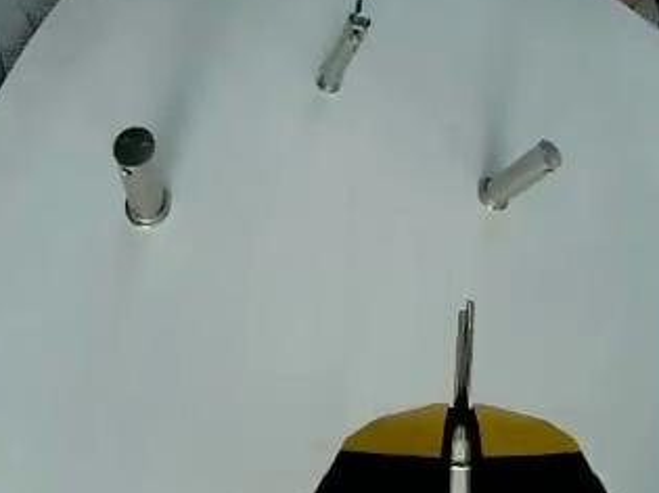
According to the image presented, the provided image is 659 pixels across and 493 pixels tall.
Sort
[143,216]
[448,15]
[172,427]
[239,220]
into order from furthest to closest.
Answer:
1. [448,15]
2. [239,220]
3. [143,216]
4. [172,427]

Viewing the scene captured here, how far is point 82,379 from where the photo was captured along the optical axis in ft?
0.656

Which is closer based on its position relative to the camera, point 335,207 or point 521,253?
point 335,207

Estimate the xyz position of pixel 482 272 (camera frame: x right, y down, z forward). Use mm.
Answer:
(101, 18, 283)

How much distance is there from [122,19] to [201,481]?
294 mm

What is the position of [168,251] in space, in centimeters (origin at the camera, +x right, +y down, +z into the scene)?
(-8.9, 0.4, 23.4)

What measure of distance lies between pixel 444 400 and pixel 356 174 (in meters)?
0.150

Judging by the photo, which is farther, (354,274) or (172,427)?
(354,274)

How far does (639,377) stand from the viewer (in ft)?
0.961

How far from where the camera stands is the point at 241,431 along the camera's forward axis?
21.5cm

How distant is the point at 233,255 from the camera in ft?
0.798

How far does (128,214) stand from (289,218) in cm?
9.5

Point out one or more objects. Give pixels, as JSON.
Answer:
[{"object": "cotter pin", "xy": [465, 349]}]

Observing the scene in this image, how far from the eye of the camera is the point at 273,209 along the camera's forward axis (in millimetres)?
257

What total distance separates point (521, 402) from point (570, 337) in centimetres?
6.7

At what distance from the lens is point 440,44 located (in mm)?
338

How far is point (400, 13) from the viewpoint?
33.8cm

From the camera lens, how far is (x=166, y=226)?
9.34 inches
